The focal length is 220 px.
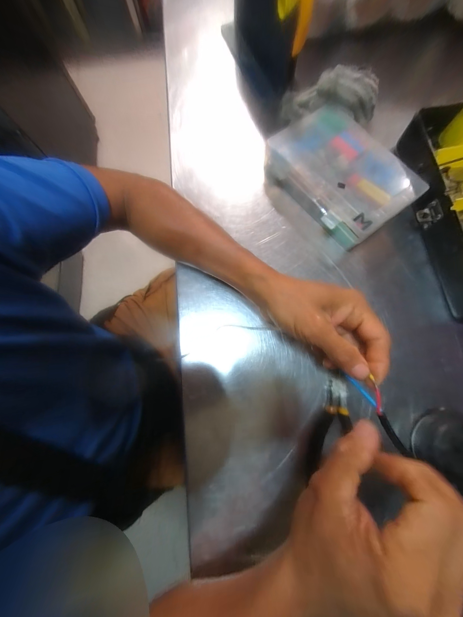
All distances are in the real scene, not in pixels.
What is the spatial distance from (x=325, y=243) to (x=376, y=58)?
0.380 meters

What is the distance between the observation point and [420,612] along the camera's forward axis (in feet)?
0.341

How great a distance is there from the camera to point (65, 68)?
1075 mm

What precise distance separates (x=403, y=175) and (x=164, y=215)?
324 mm

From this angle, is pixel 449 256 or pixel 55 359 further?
pixel 449 256

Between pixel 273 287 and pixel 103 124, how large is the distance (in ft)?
5.438

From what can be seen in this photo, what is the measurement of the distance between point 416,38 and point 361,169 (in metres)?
0.316

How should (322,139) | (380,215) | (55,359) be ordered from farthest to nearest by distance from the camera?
(322,139) → (380,215) → (55,359)

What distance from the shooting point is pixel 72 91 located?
107.8 centimetres

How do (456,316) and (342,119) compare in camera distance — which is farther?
(342,119)

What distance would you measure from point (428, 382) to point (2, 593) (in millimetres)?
592

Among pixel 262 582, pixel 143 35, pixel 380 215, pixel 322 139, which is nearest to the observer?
pixel 262 582

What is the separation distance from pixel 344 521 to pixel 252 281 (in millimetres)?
191

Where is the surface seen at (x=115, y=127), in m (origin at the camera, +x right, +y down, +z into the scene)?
(-0.664, -1.035, 1.274)

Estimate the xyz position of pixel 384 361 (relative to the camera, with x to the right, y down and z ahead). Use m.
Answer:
(0.129, 0.045, 0.189)

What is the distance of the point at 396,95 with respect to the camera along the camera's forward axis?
17.41 inches

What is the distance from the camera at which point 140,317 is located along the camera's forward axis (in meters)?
0.483

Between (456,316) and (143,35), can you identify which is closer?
(456,316)

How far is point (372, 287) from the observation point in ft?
1.021

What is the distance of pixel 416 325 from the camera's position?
0.971 ft

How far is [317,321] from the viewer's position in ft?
0.635

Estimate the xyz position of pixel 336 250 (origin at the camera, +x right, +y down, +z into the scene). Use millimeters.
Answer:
(151, -83, 322)

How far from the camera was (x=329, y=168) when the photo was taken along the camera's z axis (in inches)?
12.10
